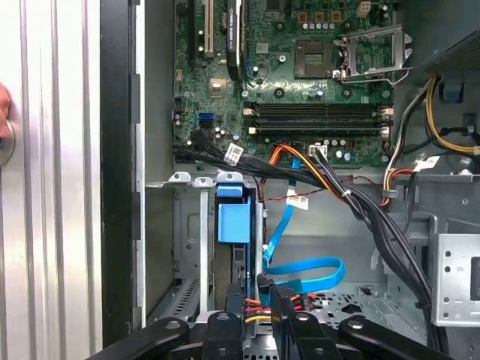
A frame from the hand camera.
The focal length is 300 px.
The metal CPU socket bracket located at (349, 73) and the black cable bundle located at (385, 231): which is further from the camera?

metal CPU socket bracket

